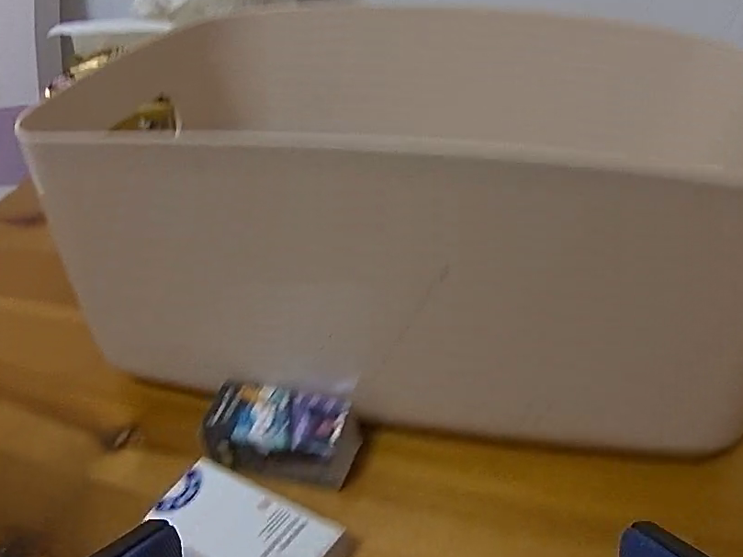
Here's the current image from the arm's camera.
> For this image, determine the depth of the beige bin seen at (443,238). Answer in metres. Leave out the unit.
0.183
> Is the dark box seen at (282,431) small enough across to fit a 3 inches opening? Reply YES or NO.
YES
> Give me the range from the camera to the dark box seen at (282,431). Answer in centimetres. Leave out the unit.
22.8
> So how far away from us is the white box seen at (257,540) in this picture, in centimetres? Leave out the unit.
20.4
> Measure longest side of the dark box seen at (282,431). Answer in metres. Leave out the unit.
0.056
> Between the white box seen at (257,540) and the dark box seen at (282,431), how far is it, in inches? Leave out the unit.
1.6
